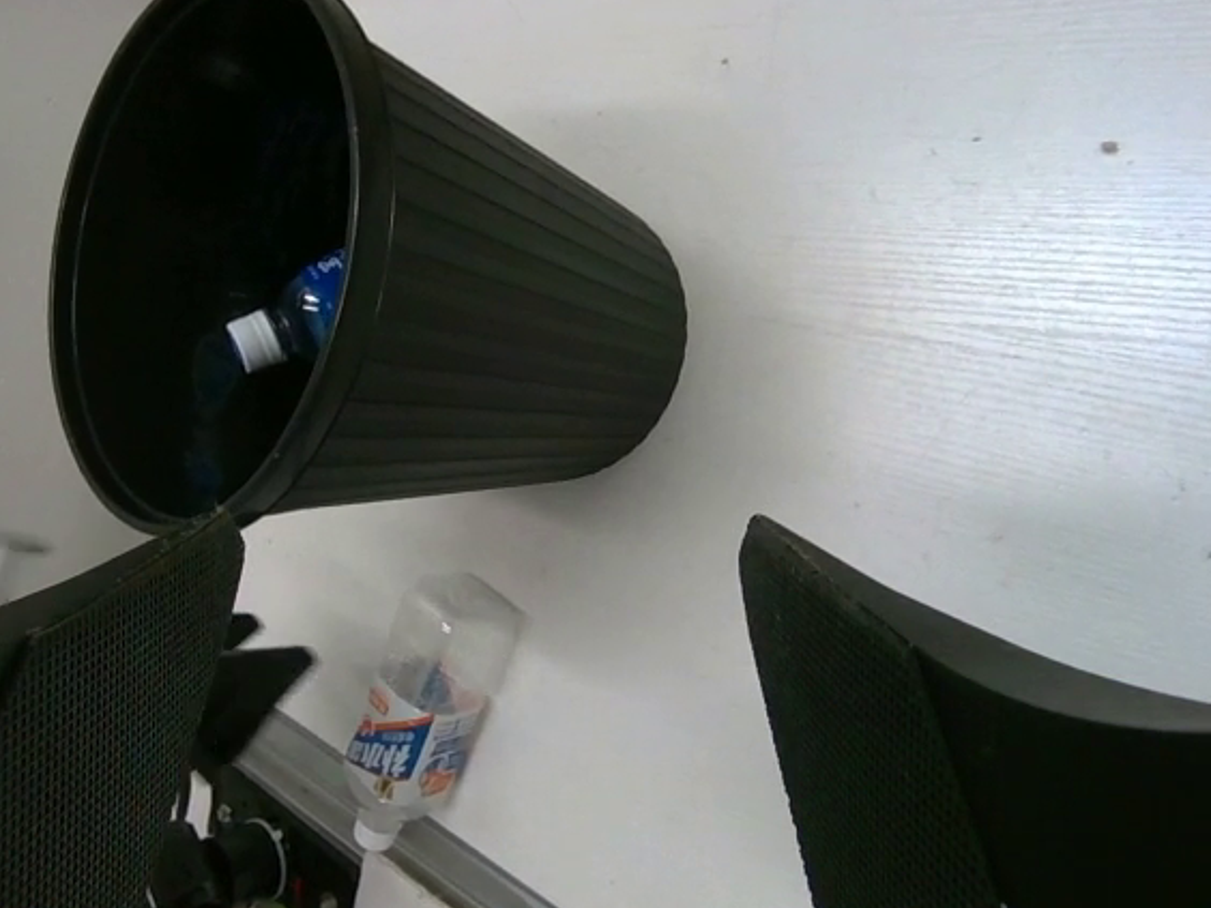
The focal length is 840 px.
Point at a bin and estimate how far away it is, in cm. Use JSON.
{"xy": [503, 293], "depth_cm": 33.9}
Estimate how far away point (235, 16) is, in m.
0.364
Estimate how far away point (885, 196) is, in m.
0.426
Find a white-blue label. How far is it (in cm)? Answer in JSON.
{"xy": [417, 720], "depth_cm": 53.1}
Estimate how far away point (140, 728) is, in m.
0.111
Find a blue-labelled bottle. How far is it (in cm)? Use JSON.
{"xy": [278, 325], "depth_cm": 45.4}
